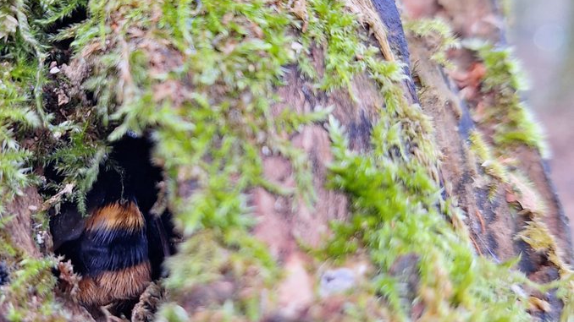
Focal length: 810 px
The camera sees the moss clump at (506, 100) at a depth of 11 cm.
